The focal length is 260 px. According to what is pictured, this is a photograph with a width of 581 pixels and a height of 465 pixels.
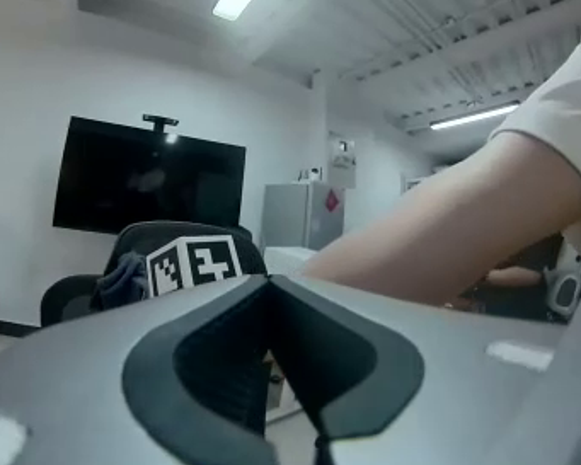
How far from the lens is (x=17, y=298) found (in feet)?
5.038

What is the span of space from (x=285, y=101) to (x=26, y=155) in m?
2.935

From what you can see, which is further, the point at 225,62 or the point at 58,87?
the point at 225,62

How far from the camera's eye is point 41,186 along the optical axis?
60.31 inches

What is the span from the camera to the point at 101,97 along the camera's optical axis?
5.572 feet

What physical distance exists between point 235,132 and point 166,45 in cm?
125.2

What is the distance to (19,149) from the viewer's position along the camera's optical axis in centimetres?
134.0

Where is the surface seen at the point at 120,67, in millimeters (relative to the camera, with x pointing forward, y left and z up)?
(1738, 1606, 1520)

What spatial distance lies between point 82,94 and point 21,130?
0.656m

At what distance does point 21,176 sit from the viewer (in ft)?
4.589

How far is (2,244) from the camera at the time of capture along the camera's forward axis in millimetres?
1389

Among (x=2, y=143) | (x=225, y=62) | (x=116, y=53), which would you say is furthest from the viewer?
(x=225, y=62)

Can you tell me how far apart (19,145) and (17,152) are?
0.206 feet

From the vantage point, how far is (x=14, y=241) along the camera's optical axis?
4.767 ft

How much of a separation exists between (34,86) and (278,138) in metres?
2.707

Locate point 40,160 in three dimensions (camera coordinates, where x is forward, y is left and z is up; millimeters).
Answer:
(1478, 2094, 468)

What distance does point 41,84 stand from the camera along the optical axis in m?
1.320

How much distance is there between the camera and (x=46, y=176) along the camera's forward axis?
1543 mm

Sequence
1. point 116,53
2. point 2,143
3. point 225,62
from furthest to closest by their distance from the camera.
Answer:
point 225,62 → point 116,53 → point 2,143

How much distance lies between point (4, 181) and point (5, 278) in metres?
0.855

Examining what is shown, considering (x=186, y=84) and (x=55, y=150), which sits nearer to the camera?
(x=55, y=150)

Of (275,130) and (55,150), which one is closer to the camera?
(55,150)

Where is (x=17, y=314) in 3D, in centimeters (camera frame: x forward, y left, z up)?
(154.7, 225.6, -92.9)
